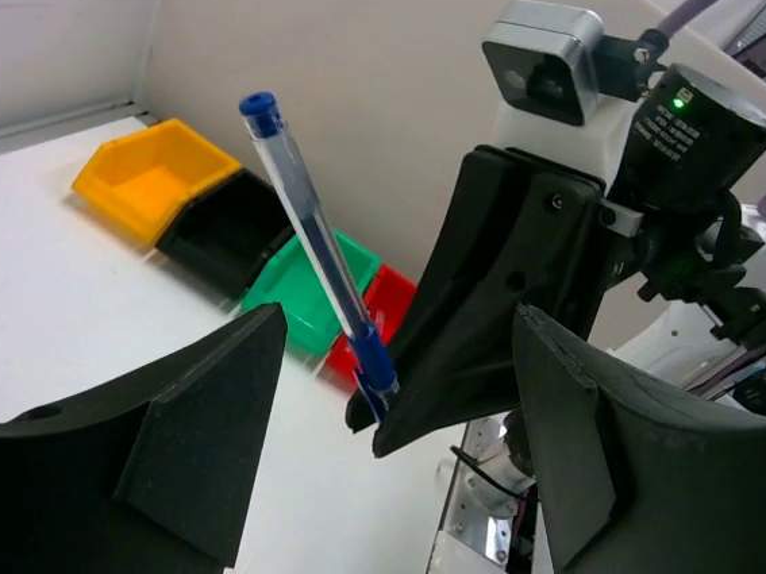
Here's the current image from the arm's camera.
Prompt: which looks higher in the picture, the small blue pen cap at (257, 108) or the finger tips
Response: the small blue pen cap at (257, 108)

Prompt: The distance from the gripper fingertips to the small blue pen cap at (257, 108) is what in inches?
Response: 2.6 inches

